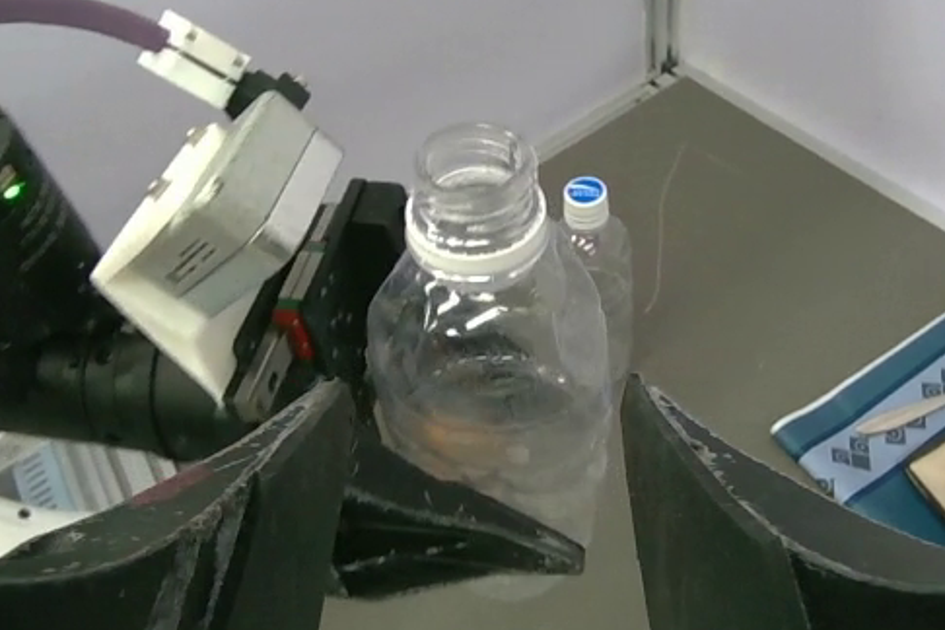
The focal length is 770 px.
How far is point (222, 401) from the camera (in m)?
0.20
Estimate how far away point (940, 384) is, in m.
0.62
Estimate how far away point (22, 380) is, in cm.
23.4
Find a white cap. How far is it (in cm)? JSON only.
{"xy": [586, 197], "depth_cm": 52.3}
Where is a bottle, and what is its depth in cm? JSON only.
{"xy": [487, 323], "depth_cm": 17.7}
